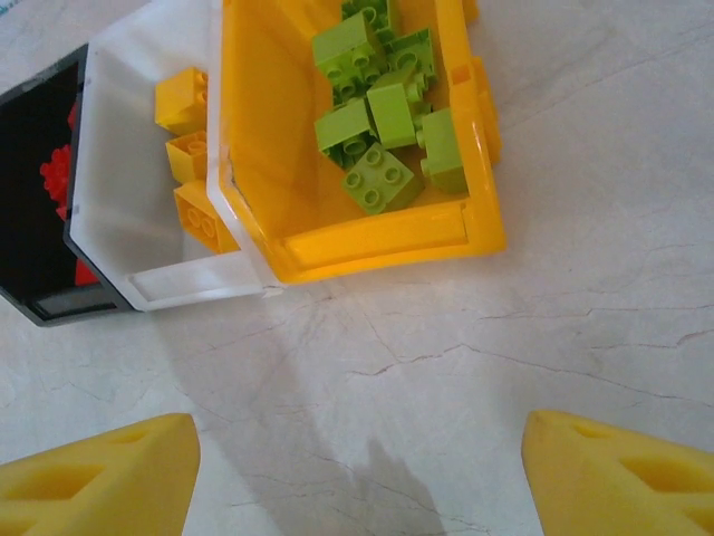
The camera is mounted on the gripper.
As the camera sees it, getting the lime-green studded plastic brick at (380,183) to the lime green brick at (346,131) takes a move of 2 centimetres left, 3 centimetres up and 0 centimetres forward.
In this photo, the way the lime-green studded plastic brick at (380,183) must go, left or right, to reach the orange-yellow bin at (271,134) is left.
